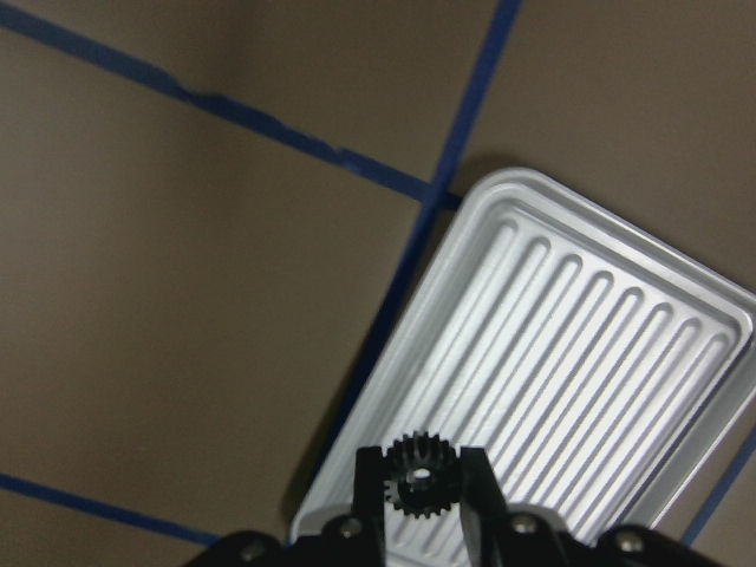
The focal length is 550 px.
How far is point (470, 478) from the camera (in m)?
0.136
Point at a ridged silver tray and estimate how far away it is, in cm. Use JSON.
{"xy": [562, 343], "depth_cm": 29.7}
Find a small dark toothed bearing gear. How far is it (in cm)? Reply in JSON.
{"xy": [423, 466], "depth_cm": 14.5}
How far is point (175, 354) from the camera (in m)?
0.290
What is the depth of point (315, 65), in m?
0.251
